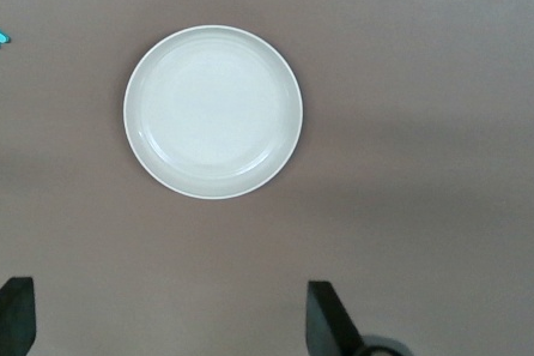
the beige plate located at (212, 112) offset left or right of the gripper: Right by 2 centimeters
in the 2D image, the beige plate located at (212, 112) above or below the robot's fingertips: Above
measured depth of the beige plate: 53 centimeters
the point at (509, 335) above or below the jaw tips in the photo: Below
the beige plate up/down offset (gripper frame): Up by 3 centimeters
